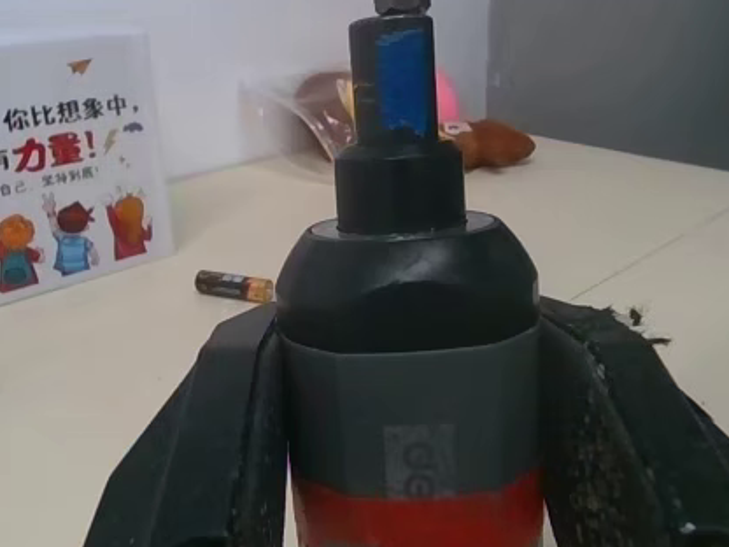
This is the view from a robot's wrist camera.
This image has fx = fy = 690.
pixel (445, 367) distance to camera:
7.8 cm
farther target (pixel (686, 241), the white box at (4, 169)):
pixel (686, 241)
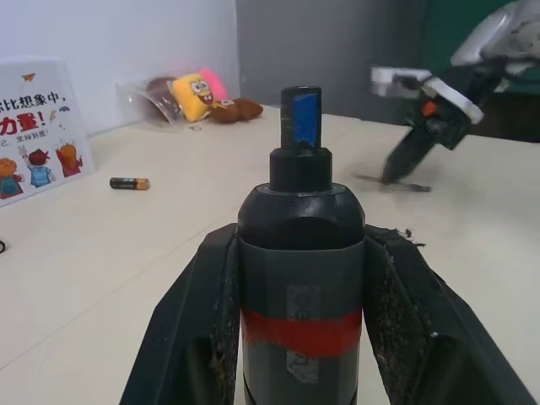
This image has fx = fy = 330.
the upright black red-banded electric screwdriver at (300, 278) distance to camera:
7.8 cm
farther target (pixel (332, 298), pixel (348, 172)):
pixel (348, 172)
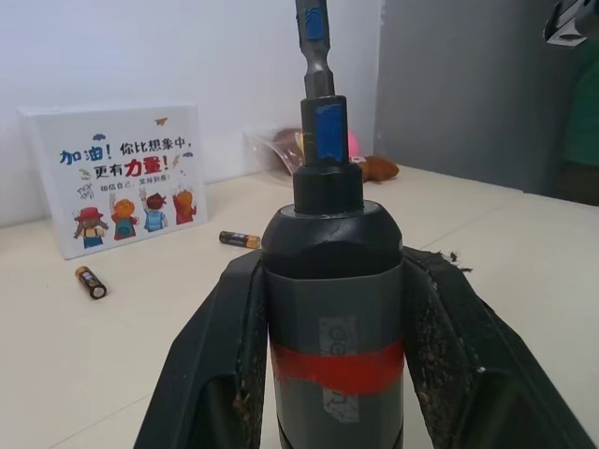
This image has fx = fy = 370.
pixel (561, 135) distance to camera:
82.3 cm
